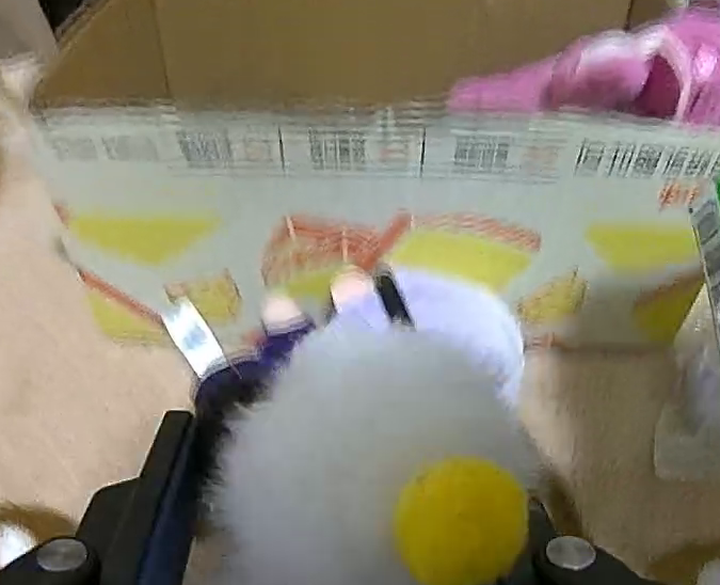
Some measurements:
Input: Can you see the cardboard box? Answer in JSON.
Output: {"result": true}
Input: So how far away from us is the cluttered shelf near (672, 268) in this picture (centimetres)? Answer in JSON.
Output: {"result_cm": null}
Input: Where in the image can you see a white fluffy plush doll? Answer in JSON.
Output: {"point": [357, 504]}
Input: Depth of the point at (72, 290) from the viewer (centimetres)? Answer in JSON.
Output: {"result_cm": 28.2}
Input: Checking: how far is the point at (308, 570) from my camera right now (centimetres)? Answer in JSON.
Output: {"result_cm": 8.2}
